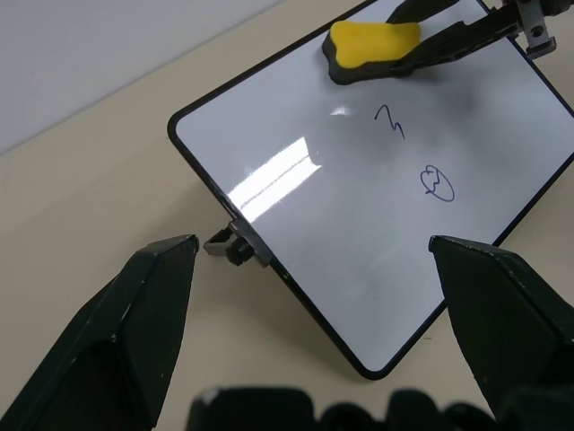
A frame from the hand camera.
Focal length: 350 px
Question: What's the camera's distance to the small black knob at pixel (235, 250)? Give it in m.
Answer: approx. 0.196 m

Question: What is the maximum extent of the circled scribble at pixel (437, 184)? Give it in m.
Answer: approx. 0.030 m

